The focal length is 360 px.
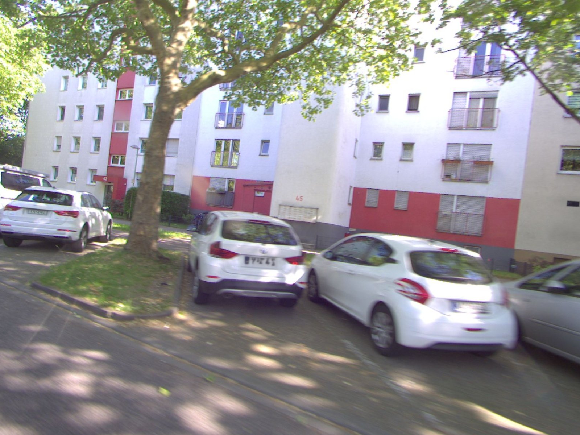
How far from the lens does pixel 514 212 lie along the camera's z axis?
18.9 m

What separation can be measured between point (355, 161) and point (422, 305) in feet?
60.3

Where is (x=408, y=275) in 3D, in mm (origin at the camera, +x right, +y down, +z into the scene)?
(1447, 685, 4422)

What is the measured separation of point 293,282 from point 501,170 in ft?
59.1

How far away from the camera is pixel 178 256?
33.4ft

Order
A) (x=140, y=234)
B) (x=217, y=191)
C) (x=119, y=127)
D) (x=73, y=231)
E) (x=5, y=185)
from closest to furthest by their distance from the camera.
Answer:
(x=140, y=234) → (x=73, y=231) → (x=5, y=185) → (x=217, y=191) → (x=119, y=127)

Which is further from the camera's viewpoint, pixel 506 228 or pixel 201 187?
pixel 201 187

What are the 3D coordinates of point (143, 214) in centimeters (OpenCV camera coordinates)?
(-327, -6, 784)

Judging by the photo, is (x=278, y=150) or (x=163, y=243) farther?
(x=278, y=150)

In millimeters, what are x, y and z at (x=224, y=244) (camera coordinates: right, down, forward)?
(-971, 378, 5250)

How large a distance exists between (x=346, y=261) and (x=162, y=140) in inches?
189

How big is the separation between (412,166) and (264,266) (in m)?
17.6

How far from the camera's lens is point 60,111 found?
3360 centimetres

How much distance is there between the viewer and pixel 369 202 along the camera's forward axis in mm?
21872

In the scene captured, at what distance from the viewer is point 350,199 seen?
2203cm

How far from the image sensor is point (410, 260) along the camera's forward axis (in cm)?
462

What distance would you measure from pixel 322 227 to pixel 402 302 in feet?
46.2

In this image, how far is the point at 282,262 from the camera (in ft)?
18.2

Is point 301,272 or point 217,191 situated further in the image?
point 217,191

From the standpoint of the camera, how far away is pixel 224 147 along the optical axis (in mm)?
30108

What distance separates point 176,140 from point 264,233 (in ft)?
76.6

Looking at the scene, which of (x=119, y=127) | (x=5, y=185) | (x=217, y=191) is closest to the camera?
(x=5, y=185)

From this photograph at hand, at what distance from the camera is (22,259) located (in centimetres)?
774
